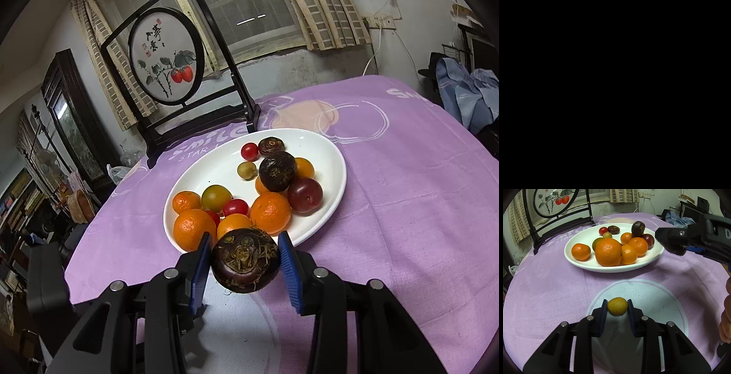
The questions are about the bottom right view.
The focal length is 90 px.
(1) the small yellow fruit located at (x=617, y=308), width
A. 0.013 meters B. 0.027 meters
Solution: B
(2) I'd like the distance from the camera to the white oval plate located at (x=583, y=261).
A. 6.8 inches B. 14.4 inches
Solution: A
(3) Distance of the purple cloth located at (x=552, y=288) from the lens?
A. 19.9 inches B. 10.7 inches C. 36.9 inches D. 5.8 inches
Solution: D
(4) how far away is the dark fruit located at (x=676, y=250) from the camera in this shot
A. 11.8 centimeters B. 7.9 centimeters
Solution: B
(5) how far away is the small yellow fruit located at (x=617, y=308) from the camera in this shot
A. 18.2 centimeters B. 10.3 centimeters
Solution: B
